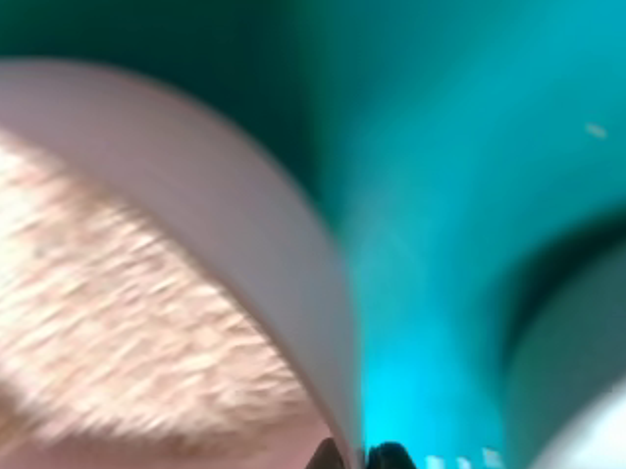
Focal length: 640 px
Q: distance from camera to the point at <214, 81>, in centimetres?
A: About 12.1 cm.
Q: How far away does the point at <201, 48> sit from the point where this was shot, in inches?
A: About 4.6 in.
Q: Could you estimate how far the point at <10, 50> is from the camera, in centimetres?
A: About 11.9 cm.
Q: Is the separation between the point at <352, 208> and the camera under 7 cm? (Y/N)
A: N.
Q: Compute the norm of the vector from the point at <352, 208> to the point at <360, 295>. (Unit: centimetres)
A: About 2.4 cm.
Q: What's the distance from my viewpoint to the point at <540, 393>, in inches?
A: About 5.1 in.
